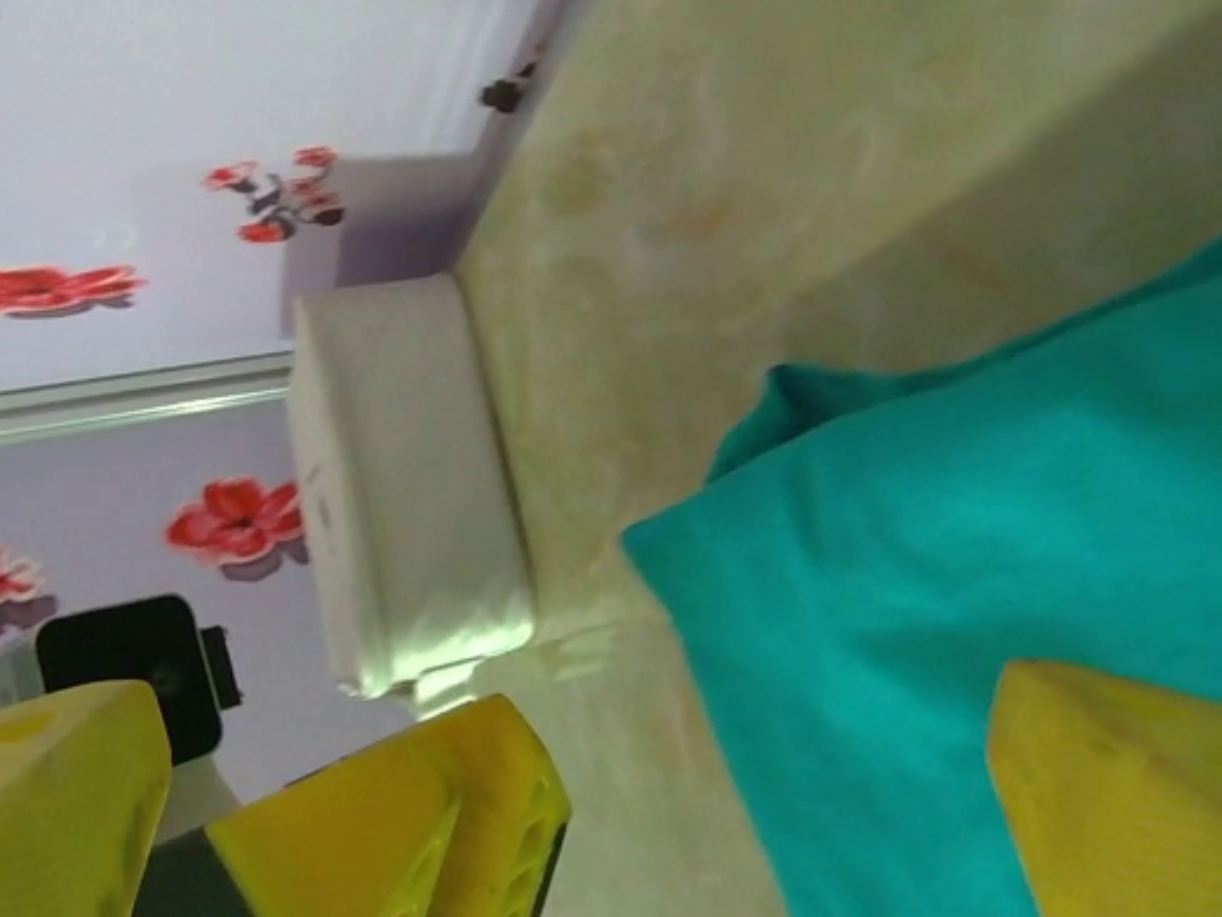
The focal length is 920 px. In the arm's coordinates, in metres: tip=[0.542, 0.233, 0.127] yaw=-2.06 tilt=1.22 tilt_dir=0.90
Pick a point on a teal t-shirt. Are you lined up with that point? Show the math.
Teal t-shirt: pixel (1023, 520)
Spot straight below the gripper: (1131, 568)
Gap right in the picture ≈ -0.013 m
Gap up in the picture ≈ 0.002 m
Picture right, in the arm's axes = (cos(yaw), sin(yaw)) = (cos(-2.06), sin(-2.06)) = (-0.470, -0.883)
Picture up, in the arm's axes = (-sin(yaw), cos(yaw)) = (0.883, -0.470)
Move = gap right × picture right + gap up × picture up = -0.013 × (-0.470, -0.883) + 0.002 × (0.883, -0.470) = (0.008, 0.011) m
New position = tip + move = (0.542, 0.233) + (0.008, 0.011) = (0.550, 0.244) m
Distance to move = √(0.008² + 0.011²) = 0.014 m
Lined up (within 0.02 m)? 0.014 < 0.02, so yes
